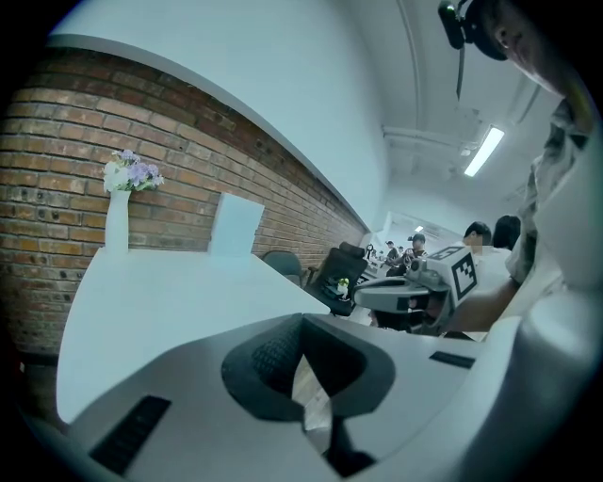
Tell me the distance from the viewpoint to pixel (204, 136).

I'd estimate 47.1 centimeters.

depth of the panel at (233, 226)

Its depth is about 68.9 centimeters.

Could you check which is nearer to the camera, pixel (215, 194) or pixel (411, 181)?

Pixel (215, 194) is the nearer one.

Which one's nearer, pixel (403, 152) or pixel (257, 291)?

Pixel (257, 291), by the look of it.

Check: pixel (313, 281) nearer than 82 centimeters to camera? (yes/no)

no

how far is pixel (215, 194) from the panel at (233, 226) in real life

Around 18.4 centimeters, point to point.

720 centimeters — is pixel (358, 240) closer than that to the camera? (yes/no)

yes

